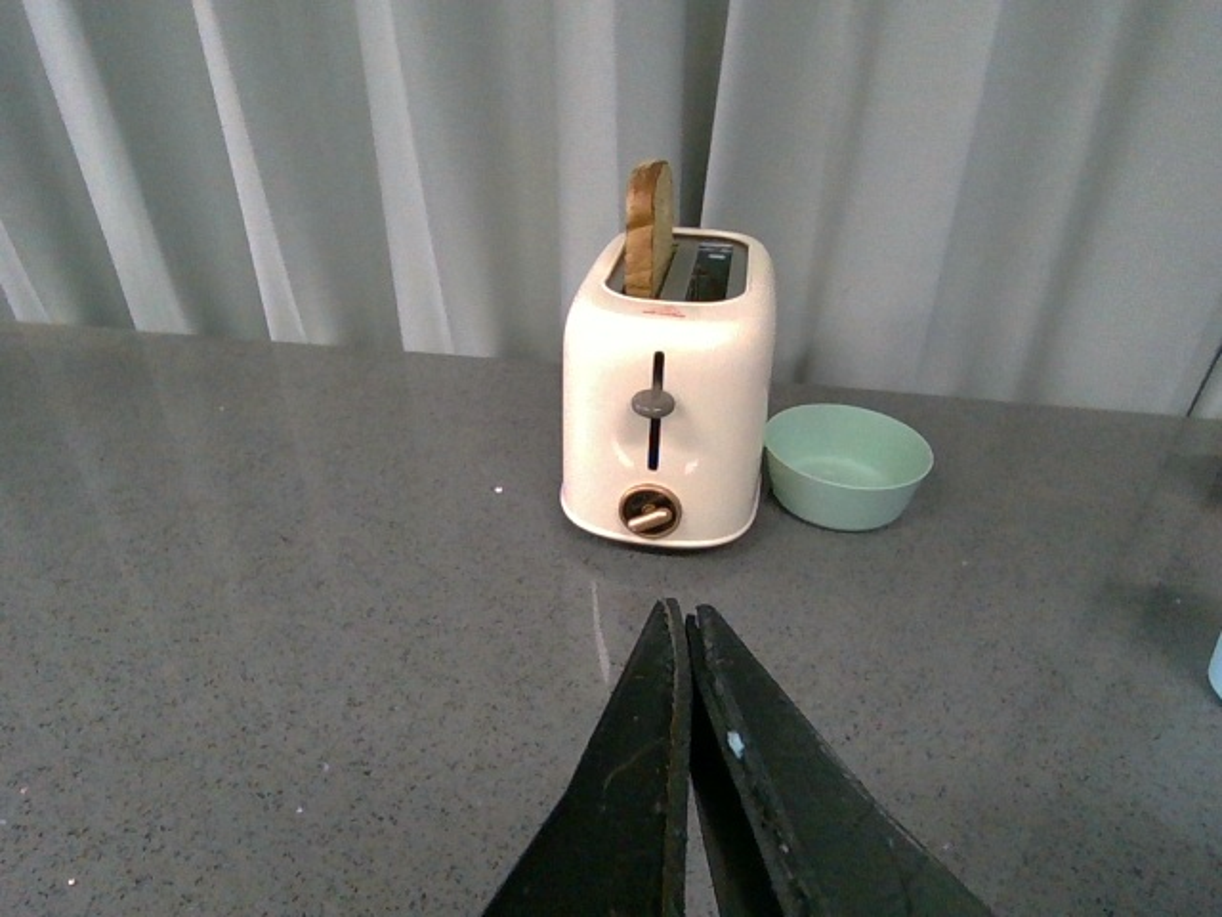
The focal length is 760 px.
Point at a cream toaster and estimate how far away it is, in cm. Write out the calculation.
Location: (669, 373)
Edge pixels: (564, 377), (765, 396)
Span in the image = sqrt((765 - 564)^2 + (396 - 377)^2) = 202 px
True span: about 12.1 cm
Depth = focal length * true span / span in the image = 760 * 12.1 / 202 = 45.5 cm
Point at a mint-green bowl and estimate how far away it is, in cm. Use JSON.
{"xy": [846, 467], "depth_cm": 59.8}
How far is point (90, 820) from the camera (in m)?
0.339
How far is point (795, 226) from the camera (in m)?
0.681
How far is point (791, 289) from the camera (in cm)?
71.5
